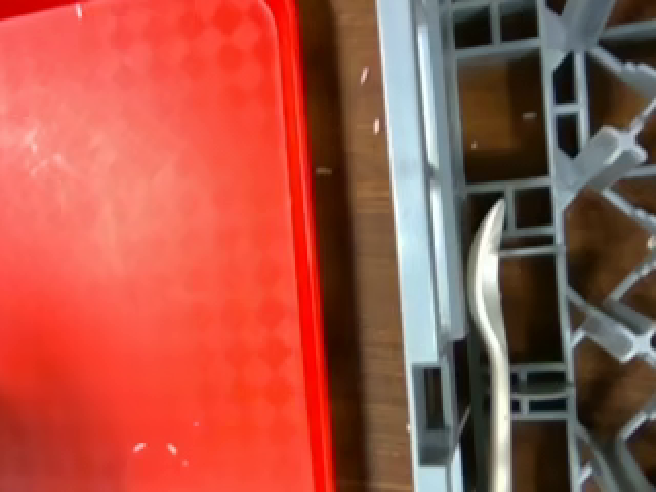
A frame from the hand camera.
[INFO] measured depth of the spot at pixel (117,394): 317 mm
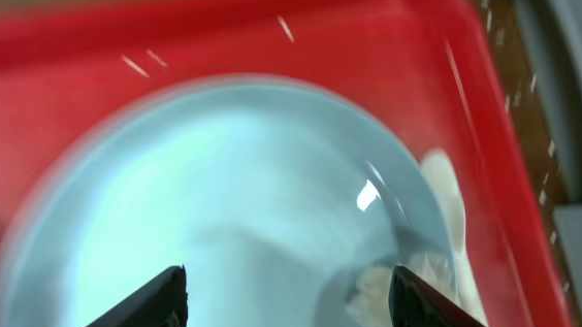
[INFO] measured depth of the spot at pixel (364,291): 176 mm
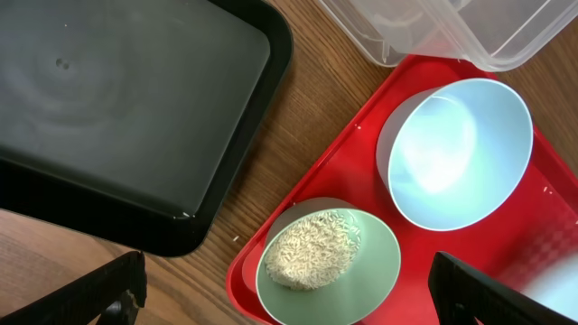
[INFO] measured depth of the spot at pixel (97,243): 242 mm
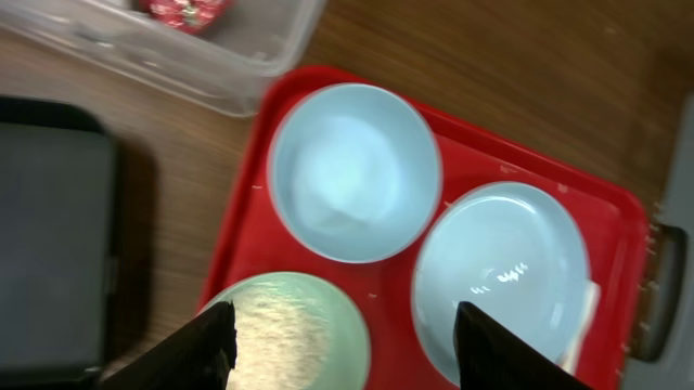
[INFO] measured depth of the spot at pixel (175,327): 248 mm
